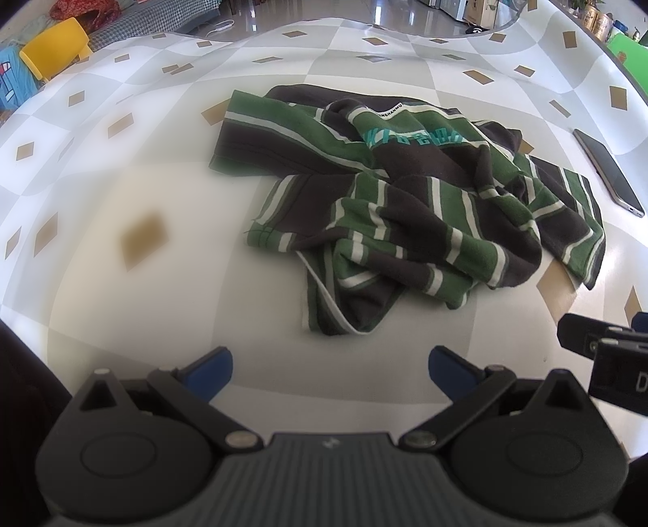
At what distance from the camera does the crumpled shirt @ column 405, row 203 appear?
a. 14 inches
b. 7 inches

b

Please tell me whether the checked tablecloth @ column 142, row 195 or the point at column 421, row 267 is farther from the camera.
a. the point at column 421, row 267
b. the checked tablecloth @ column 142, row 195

b

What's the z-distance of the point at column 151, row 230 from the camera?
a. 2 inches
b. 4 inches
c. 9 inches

c

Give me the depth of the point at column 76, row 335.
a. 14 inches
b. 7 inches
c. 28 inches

b

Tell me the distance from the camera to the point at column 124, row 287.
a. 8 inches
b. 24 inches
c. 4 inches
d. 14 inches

a

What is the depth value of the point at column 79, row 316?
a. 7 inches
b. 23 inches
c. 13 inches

a

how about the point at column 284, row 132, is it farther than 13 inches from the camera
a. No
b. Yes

a

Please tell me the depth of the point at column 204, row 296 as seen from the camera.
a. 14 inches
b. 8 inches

b

